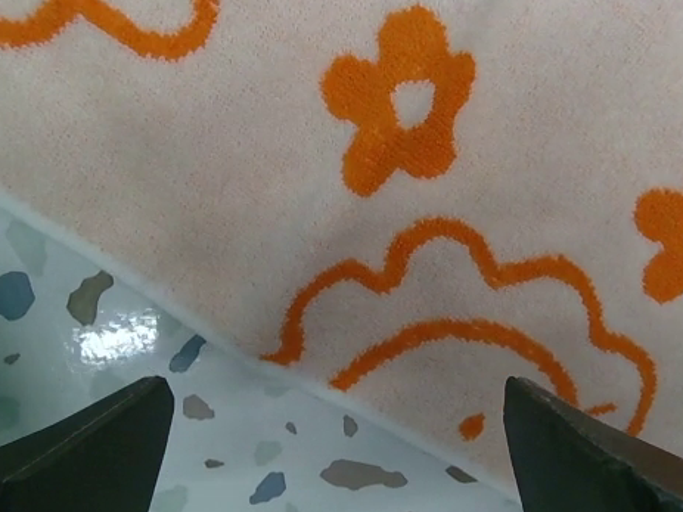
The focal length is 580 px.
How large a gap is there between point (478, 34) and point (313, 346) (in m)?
0.107

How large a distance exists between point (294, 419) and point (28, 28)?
0.452ft

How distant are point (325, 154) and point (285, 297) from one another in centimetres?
4.6

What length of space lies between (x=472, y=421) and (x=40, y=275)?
14.8cm

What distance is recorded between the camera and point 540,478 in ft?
0.374

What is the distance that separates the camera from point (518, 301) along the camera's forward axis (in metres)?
0.190

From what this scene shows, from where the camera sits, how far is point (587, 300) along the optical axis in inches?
7.55

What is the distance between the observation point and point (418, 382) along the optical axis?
194mm

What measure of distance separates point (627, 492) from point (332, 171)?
4.76 inches

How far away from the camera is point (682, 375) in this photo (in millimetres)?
203

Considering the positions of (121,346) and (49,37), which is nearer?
(49,37)

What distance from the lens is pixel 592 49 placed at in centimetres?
17.2

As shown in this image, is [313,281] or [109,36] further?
[313,281]

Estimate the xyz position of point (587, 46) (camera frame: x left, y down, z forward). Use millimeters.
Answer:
(-73, -62, 171)

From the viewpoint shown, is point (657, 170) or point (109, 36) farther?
point (657, 170)

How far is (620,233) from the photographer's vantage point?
0.614 feet

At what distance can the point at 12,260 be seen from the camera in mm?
172

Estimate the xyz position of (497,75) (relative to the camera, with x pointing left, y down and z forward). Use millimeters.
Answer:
(-46, -53, 171)

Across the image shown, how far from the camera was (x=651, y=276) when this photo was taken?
192 mm

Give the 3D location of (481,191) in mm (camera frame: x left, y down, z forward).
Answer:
(-44, -20, 179)
